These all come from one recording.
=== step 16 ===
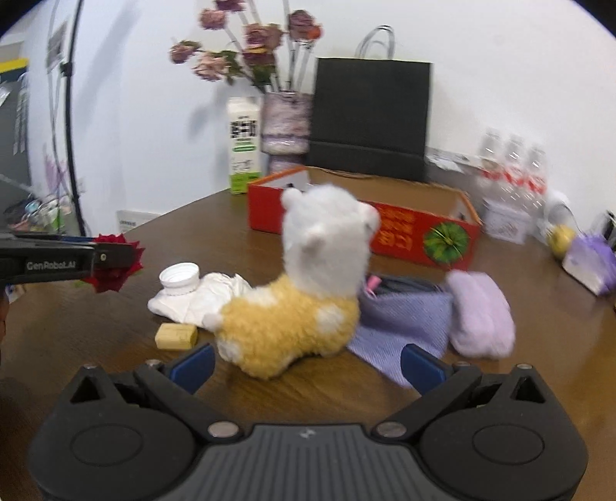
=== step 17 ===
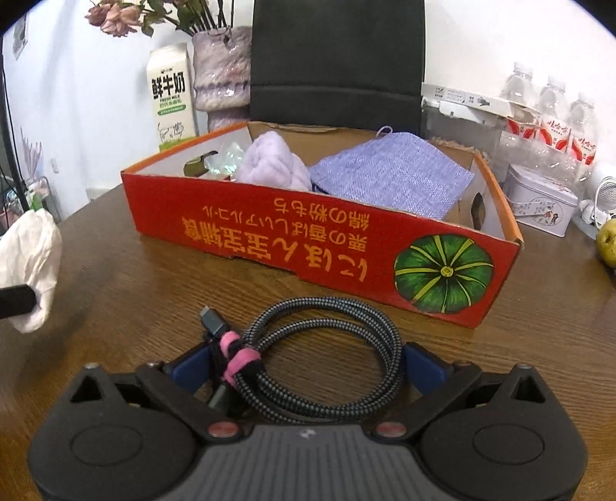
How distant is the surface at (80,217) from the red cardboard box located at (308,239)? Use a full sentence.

The straight-line distance between the red cardboard box located at (308,239) and the surface at (80,217) is 377 millimeters.

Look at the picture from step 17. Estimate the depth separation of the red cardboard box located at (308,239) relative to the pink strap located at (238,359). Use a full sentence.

The camera's distance to the red cardboard box located at (308,239) is greater than its distance to the pink strap located at (238,359) by 58 millimeters.

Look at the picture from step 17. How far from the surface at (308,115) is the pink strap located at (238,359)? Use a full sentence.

As the crow flies, the pink strap located at (238,359) to the surface at (308,115) is 360 millimeters.

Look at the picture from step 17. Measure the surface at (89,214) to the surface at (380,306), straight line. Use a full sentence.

The surface at (89,214) and the surface at (380,306) sit about 418 millimeters from each other.

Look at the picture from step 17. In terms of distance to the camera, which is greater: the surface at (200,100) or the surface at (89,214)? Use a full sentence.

Out of the surface at (200,100) and the surface at (89,214), the one further from the camera is the surface at (200,100).

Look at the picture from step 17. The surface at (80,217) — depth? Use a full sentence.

Seen from the camera, the surface at (80,217) lies at a depth of 320 millimeters.

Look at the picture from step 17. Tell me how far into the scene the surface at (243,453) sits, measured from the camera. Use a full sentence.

The z-distance from the camera to the surface at (243,453) is 47 millimeters.

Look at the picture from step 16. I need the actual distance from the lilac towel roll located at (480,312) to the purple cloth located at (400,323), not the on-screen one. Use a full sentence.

The 3D distance between the lilac towel roll located at (480,312) and the purple cloth located at (400,323) comes to 69 millimeters.

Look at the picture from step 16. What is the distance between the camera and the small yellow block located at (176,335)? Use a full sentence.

The distance from the camera to the small yellow block located at (176,335) is 204 millimeters.

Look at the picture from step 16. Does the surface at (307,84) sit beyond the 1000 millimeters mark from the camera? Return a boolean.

False

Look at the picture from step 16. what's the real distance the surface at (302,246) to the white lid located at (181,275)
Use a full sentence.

The estimated distance from the white lid located at (181,275) to the surface at (302,246) is 153 millimeters.

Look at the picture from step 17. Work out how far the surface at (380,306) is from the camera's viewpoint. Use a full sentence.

From the lens, the surface at (380,306) is about 186 millimeters away.

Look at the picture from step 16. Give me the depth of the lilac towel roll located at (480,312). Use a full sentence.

Seen from the camera, the lilac towel roll located at (480,312) lies at a depth of 198 millimeters.

